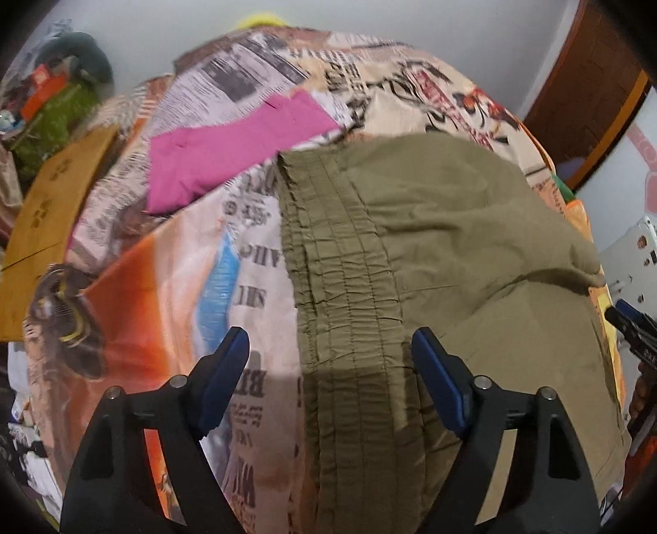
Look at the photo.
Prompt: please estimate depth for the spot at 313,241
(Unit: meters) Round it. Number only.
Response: 0.18

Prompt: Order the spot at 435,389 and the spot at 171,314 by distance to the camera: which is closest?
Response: spot at 435,389

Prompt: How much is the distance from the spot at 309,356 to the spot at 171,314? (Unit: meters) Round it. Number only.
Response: 0.14

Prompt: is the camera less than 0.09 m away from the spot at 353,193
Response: no

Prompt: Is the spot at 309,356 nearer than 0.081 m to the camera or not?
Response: no

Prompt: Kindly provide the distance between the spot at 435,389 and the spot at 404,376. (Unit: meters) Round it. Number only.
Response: 0.04

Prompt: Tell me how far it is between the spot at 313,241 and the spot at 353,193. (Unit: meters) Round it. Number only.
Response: 0.06

